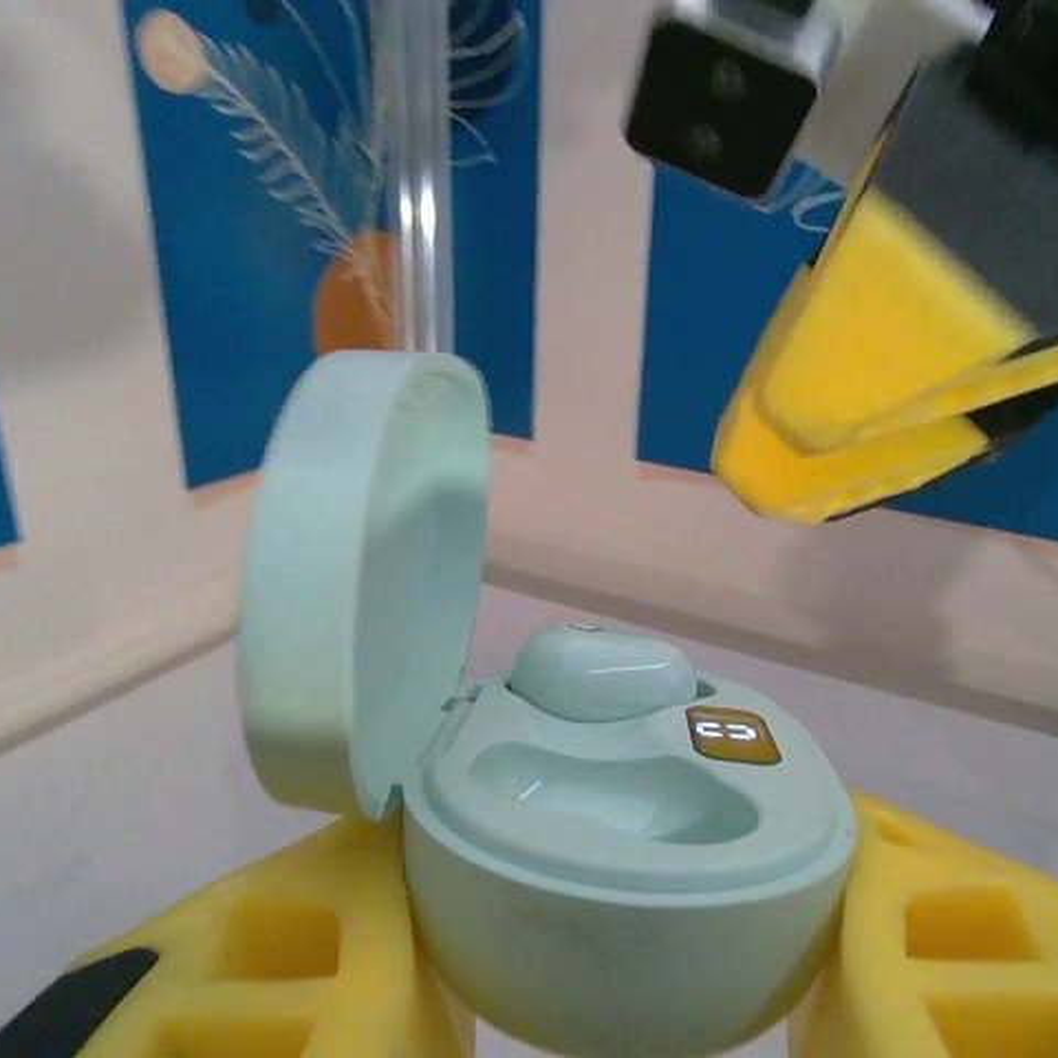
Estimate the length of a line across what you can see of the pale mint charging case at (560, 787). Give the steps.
Physical span ≈ 5.6 cm
Edge pixels: (265, 466), (774, 1019)
Span in pixels = √((774 − 265)² + (1019 − 466)²) = 752 px
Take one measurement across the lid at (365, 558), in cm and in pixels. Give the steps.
Physical span ≈ 3.6 cm
Edge pixels: (333, 812), (391, 353)
Span in pixels = √((391 − 333)² + (812 − 353)²) = 463 px
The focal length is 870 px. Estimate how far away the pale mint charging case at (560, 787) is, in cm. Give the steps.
Distance from the camera = focal length × physical span / span in pixels = 870 × 5.6 / 752 = 6.5 cm
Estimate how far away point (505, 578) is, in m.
0.908
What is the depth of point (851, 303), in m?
0.138
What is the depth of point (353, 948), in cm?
6.2
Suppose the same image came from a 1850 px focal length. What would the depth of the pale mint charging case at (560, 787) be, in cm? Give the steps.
Distance from the camera = focal length × physical span / span in pixels = 1850 × 5.6 / 752 = 13.8 cm
